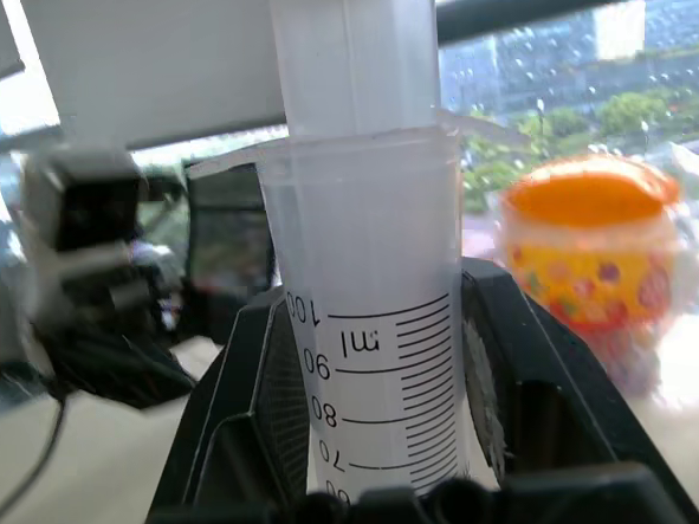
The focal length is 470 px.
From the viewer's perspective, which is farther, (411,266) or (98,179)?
(98,179)

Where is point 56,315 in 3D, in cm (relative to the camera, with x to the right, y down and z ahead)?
(-12.6, 2.3, 19.5)

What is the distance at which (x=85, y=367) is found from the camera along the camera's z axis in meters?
0.18

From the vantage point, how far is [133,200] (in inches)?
8.84

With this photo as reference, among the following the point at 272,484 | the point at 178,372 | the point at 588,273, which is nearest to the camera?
the point at 272,484

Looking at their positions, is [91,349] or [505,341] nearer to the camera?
[505,341]

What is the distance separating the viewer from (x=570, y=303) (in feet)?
1.19

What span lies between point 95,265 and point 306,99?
168 mm

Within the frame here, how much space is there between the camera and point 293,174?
7.6 cm

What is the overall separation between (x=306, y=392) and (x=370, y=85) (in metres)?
0.06

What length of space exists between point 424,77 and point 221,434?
2.45 inches

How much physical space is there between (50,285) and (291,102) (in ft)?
0.56

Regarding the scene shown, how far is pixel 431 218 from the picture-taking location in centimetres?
7.7

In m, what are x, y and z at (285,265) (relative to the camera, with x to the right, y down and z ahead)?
(-0.011, 0.001, 0.083)

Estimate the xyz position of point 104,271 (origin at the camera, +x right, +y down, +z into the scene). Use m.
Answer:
(-0.110, 0.004, 0.205)

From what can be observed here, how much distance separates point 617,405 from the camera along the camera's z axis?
0.209 feet

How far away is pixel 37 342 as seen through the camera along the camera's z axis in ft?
0.65

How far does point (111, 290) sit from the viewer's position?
208 mm

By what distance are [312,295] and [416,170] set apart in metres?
0.03

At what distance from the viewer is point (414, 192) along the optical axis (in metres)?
0.07

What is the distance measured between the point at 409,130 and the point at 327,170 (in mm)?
15

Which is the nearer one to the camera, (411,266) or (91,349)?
(411,266)

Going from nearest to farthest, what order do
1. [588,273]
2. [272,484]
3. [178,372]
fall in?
[272,484]
[178,372]
[588,273]
